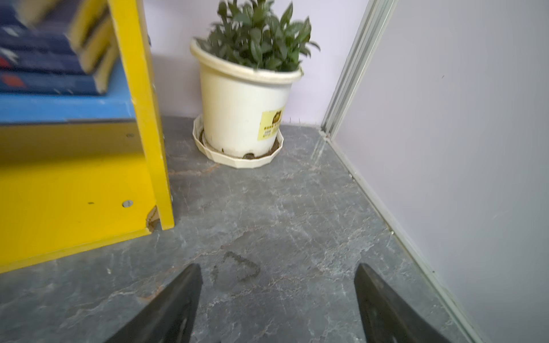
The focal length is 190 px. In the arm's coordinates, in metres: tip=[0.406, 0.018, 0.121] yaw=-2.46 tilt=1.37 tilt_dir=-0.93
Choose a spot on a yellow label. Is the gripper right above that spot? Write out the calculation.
Yellow label: at (271, 117)
Spot straight below the gripper: (249, 338)
Offset right in the image ~ 0.002 m
Offset up in the image ~ 0.229 m
Image right, in the arm's axes = (cos(yaw), sin(yaw)) = (cos(-2.46), sin(-2.46)) = (-0.777, -0.630)
Image up, in the arm's axes = (-sin(yaw), cos(yaw)) = (0.630, -0.777)
Move = offset right * image right + offset up * image up = 0.002 * (-0.777, -0.630) + 0.229 * (0.630, -0.777) = (0.143, -0.179) m
Target = tip + move = (0.406, 0.018) + (0.143, -0.179) = (0.549, -0.161) m
Length of the move = sqrt(0.143**2 + (-0.179)**2) = 0.229 m
Lined up (within 0.02 m)? 0.229 >= 0.02, so no
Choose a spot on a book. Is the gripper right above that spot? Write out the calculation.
Book: at (60, 33)
Spot straight below the gripper: (249, 338)
Offset right in the image ~ -0.123 m
Offset up in the image ~ 0.074 m
Image right, in the arm's axes = (cos(yaw), sin(yaw)) = (cos(-2.46), sin(-2.46)) = (-0.777, -0.630)
Image up, in the arm's axes = (-sin(yaw), cos(yaw)) = (0.630, -0.777)
Move = offset right * image right + offset up * image up = -0.123 * (-0.777, -0.630) + 0.074 * (0.630, -0.777) = (0.142, 0.020) m
Target = tip + move = (0.406, 0.018) + (0.142, 0.020) = (0.548, 0.038) m
Length of the move = sqrt(0.142**2 + 0.020**2) = 0.143 m
Lined up (within 0.02 m)? 0.143 >= 0.02, so no
